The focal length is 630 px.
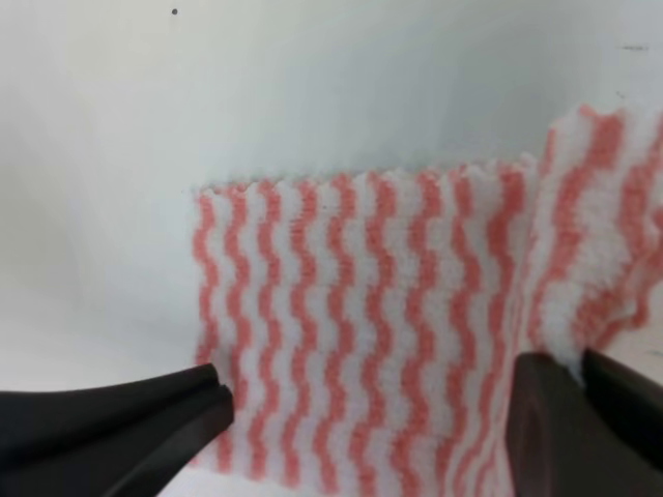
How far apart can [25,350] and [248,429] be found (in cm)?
13.8

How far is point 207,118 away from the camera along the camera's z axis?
22.8cm

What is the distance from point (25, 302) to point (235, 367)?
139 millimetres

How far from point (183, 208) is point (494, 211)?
121mm

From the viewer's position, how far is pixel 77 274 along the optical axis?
0.261 metres

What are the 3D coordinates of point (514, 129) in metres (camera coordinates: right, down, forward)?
(0.055, -0.038, 0.178)

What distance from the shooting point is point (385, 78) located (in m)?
0.196

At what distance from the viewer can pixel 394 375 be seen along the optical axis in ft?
0.541

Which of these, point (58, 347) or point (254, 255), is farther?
point (58, 347)

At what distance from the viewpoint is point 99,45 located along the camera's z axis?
25.4cm

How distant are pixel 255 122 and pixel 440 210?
8.7 cm

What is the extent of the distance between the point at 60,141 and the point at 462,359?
0.195m

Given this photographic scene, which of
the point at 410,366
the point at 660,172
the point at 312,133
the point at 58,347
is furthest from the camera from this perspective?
the point at 58,347

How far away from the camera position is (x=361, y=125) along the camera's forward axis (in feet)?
0.655

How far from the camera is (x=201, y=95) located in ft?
0.753

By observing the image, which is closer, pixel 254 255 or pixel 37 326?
pixel 254 255

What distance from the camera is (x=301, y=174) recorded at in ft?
0.683

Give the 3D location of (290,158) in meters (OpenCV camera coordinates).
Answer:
(-0.010, -0.036, 0.211)

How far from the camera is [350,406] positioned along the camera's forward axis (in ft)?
0.556

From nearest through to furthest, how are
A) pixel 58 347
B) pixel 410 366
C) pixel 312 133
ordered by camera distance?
pixel 410 366 < pixel 312 133 < pixel 58 347

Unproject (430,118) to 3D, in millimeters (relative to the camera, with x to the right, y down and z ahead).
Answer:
(33, -44, 189)

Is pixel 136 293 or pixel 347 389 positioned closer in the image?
pixel 347 389

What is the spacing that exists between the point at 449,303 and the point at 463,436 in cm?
3.3
